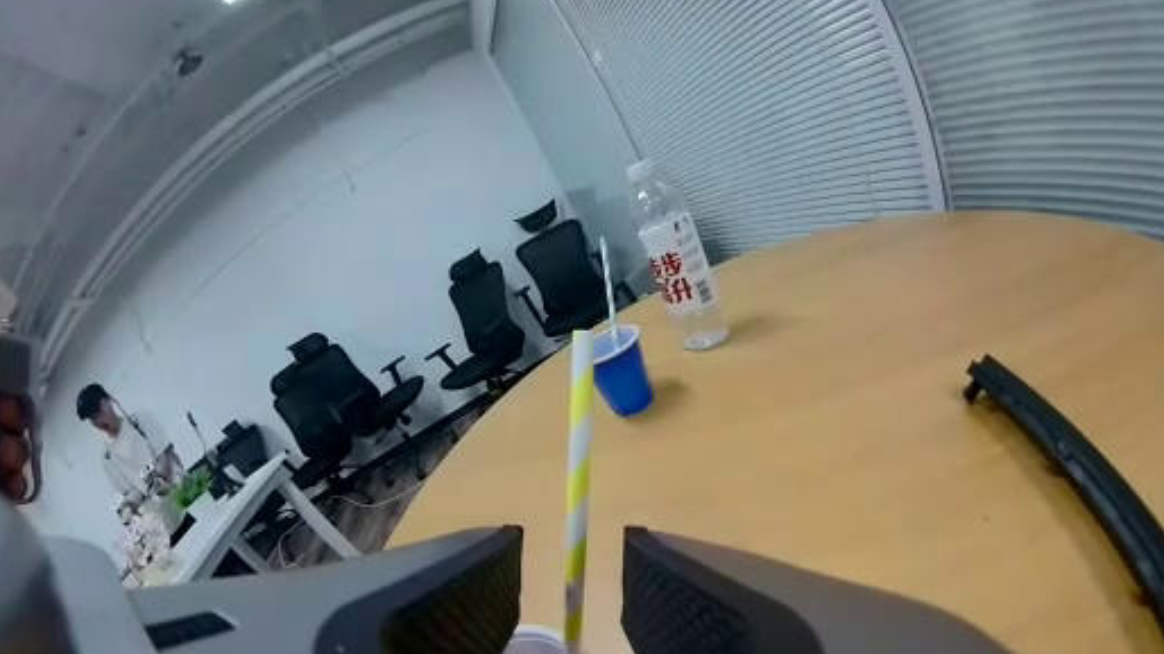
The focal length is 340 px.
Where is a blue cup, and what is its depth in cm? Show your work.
Pixel: (623, 383)
Edge pixels: (610, 328), (630, 414)
Span in the image = √((630 - 610)² + (414 - 328)²) = 88 px
True span ≈ 9.6 cm
Depth = focal length · true span / span in the image = 340 · 9.6 / 88 = 37.1 cm
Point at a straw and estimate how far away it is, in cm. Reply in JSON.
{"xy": [583, 460], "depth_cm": 9.9}
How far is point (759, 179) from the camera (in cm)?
89.4
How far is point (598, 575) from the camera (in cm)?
20.6
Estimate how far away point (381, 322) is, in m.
2.455
